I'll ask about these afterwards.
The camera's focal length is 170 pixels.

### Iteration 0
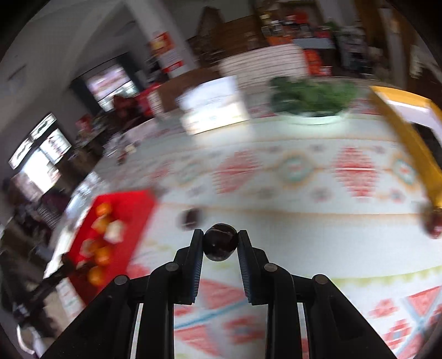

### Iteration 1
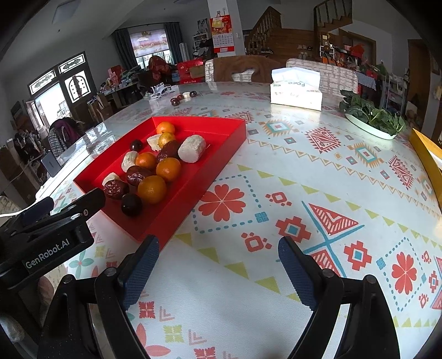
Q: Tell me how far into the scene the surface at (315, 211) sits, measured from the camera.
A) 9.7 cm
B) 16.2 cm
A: B) 16.2 cm
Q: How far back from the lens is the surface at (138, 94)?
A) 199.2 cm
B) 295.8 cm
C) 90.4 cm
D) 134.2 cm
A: B) 295.8 cm
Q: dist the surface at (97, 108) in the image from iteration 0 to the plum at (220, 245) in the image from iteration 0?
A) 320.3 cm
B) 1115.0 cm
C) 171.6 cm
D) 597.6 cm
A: D) 597.6 cm
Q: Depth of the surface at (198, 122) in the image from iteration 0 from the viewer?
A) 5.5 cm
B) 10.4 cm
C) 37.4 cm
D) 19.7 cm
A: C) 37.4 cm
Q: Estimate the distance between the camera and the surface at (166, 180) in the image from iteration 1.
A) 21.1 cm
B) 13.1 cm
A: A) 21.1 cm
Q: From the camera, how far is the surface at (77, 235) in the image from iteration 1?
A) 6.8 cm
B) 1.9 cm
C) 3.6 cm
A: A) 6.8 cm
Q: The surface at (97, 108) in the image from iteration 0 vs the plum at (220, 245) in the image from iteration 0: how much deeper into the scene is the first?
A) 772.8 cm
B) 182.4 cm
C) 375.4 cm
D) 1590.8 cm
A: C) 375.4 cm
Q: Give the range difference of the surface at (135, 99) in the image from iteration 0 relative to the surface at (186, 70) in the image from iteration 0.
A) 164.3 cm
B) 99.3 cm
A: B) 99.3 cm
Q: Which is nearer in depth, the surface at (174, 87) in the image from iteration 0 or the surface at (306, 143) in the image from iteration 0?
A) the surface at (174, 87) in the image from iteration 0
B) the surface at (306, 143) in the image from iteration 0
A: B) the surface at (306, 143) in the image from iteration 0
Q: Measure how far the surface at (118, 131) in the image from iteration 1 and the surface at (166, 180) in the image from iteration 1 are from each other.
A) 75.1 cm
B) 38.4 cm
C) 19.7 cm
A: B) 38.4 cm
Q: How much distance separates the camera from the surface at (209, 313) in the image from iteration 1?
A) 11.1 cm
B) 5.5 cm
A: A) 11.1 cm
